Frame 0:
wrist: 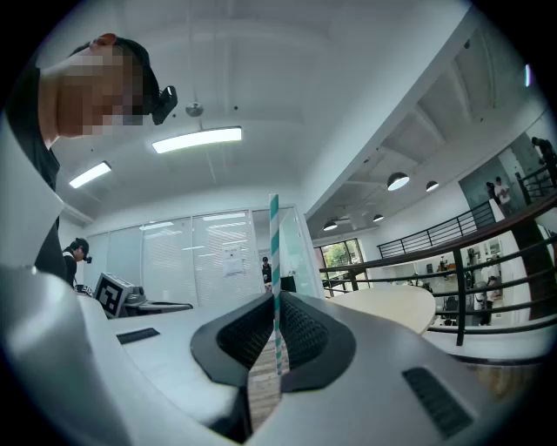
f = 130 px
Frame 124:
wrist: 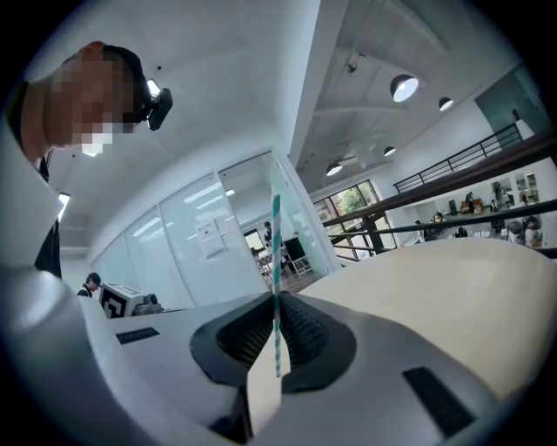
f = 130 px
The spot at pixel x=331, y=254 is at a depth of 1.69 meters.
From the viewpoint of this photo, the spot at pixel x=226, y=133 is 1.76 meters away.
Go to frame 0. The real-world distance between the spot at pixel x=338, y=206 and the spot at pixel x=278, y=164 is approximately 3.84 meters.
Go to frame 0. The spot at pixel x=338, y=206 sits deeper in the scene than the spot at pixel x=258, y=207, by 3.17 meters.
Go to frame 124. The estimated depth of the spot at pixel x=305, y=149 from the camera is 3.80 meters.
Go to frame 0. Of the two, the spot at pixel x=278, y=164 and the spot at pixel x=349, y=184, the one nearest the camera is the spot at pixel x=278, y=164.
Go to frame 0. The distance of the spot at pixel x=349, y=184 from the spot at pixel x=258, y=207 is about 3.52 meters.
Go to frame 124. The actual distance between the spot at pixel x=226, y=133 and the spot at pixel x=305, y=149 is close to 2.76 meters.
